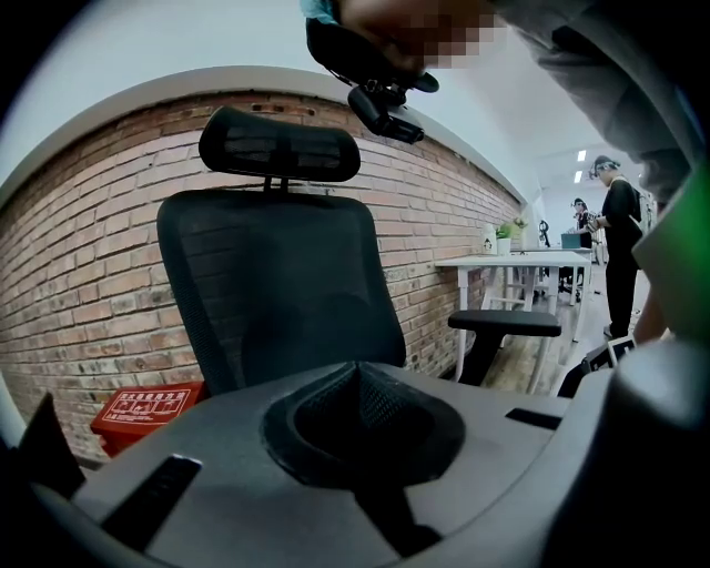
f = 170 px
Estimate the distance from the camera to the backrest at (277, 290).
315 millimeters
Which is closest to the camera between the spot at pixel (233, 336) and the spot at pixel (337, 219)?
the spot at pixel (233, 336)
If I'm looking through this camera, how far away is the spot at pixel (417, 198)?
723 millimeters
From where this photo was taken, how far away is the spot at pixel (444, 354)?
847 millimeters
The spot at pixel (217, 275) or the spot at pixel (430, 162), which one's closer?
the spot at pixel (217, 275)
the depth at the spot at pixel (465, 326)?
340 millimeters
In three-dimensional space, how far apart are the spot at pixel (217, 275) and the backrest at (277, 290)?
117 millimeters
